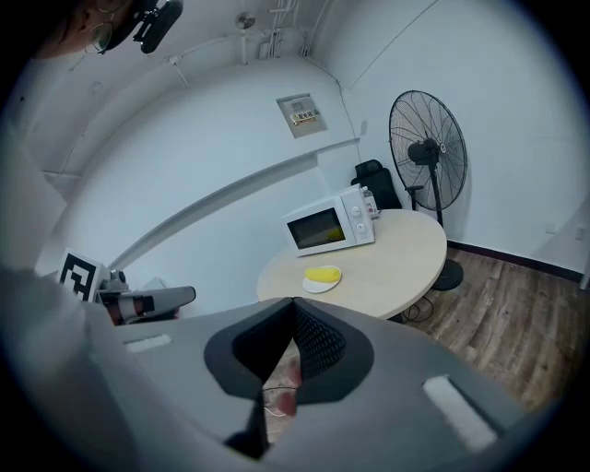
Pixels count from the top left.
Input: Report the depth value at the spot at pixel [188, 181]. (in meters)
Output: 1.20m
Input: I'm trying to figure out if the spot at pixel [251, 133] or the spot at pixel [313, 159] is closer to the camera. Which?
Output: the spot at pixel [251, 133]
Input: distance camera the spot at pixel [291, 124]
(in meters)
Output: 1.35m
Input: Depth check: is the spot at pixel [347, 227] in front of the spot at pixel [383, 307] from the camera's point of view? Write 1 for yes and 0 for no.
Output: 0
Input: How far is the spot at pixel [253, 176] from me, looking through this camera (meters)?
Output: 1.46m
